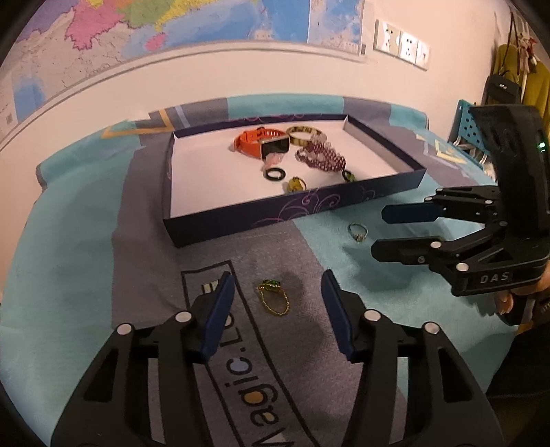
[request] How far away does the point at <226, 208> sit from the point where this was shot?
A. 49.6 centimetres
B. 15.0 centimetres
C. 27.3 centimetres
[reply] B
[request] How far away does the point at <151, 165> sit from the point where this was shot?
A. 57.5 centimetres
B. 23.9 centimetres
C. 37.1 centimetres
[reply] B
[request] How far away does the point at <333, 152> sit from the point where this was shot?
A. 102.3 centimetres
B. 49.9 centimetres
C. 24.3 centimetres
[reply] C
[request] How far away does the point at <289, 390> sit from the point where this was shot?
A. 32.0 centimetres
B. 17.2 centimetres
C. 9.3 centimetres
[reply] C
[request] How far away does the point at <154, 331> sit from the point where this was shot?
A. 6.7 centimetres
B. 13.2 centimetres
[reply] A
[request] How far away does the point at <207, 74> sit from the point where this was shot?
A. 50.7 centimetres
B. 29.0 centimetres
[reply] B
